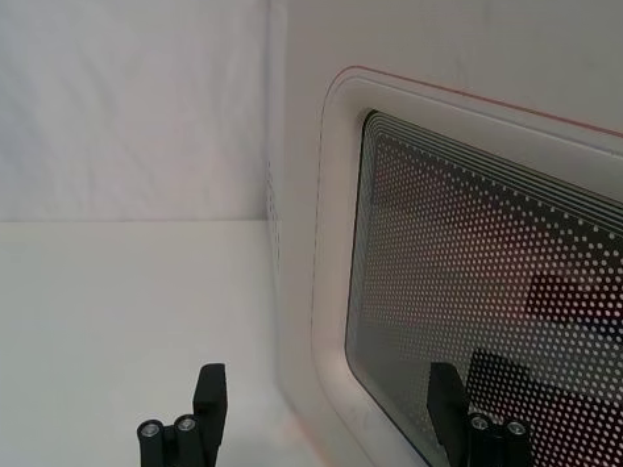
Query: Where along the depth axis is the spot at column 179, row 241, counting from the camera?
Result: Roughly 52.6 centimetres from the viewpoint.
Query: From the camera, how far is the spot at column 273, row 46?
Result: 48.6 centimetres, roughly.
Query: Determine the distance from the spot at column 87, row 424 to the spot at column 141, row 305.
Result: Around 12.4 centimetres, point to point.
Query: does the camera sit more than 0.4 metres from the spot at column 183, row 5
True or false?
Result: true
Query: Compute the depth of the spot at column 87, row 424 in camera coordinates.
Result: Estimated at 30.9 centimetres.
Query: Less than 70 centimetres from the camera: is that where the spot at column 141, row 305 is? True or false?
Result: true
